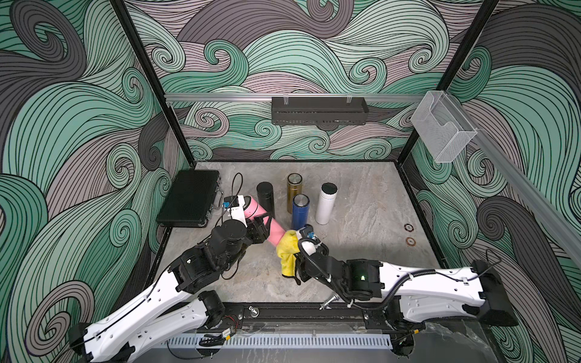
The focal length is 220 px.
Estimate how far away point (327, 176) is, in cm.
117.2
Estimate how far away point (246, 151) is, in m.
1.227
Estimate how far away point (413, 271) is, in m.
0.472
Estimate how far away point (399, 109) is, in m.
1.039
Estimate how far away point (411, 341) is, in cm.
70.9
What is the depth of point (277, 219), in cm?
100.8
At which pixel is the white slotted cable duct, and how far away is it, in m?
(167, 341), 0.703 m
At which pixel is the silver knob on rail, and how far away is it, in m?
(254, 312), 0.725 m
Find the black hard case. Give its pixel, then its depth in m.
(188, 188), 1.053 m
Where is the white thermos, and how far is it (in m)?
(329, 191), 0.830 m
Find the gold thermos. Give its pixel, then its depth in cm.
(294, 181), 86.6 cm
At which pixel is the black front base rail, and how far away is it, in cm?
(269, 314), 76.1 cm
